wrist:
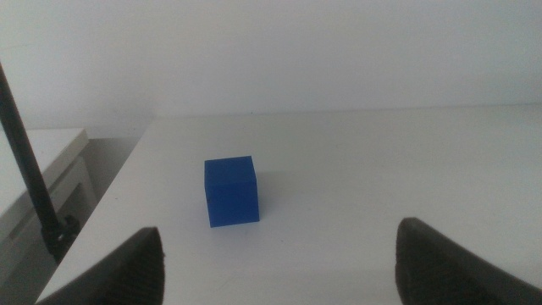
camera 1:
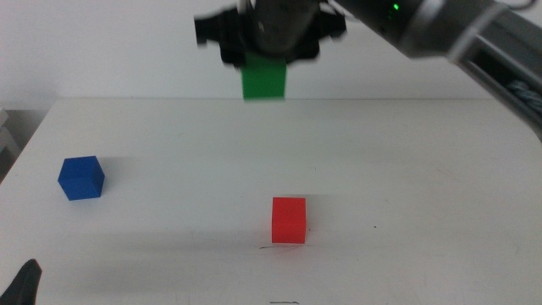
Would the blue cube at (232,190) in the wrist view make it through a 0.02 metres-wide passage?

No.

